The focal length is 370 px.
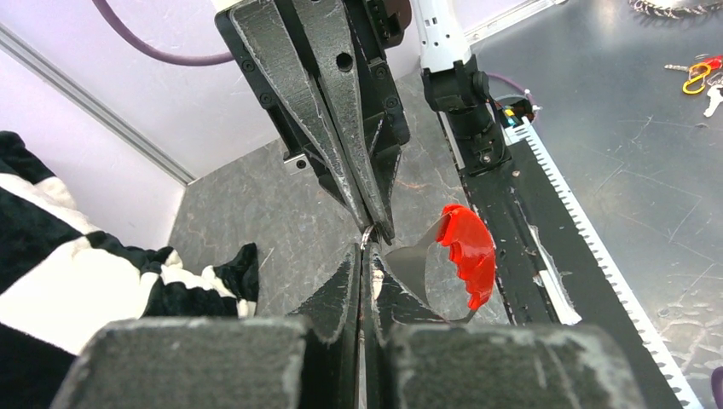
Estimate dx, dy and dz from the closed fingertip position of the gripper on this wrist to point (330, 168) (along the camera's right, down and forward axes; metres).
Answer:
(-0.014, -0.035, 0.010)

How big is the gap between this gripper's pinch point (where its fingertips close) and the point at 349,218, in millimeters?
511

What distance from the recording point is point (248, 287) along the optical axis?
64.6cm

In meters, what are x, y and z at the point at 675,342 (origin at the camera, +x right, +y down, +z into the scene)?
(0.299, 0.132, 0.354)

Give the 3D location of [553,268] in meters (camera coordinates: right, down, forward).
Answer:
(0.226, 0.077, 0.444)

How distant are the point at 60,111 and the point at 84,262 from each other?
1.653ft

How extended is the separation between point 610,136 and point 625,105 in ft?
0.202

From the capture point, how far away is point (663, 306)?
0.373 m

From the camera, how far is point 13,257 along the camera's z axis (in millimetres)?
451

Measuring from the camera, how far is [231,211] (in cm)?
84.5

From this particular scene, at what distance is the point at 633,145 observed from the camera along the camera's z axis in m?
0.488

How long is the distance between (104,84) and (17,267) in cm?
55.9

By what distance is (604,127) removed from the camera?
0.523m

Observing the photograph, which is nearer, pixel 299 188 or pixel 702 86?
pixel 702 86

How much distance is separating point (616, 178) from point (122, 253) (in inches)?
28.03

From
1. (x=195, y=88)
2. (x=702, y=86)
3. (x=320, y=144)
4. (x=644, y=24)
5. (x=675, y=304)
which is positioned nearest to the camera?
(x=320, y=144)

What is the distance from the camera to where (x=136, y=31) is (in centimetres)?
76.5

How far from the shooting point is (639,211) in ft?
1.434

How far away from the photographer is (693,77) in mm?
498

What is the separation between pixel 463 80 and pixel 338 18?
395mm

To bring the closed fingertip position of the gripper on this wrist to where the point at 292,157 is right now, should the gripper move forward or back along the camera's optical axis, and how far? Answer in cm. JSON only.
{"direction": "forward", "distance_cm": 7.4}

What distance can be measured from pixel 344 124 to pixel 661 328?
1.307ft

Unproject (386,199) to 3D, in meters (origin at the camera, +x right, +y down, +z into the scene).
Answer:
(0.009, -0.003, 0.165)

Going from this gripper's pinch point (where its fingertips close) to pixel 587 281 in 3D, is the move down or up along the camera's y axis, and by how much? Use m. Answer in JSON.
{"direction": "down", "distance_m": 0.068}

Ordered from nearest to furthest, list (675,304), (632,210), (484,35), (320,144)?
1. (320,144)
2. (675,304)
3. (632,210)
4. (484,35)

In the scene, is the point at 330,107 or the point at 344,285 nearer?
the point at 344,285
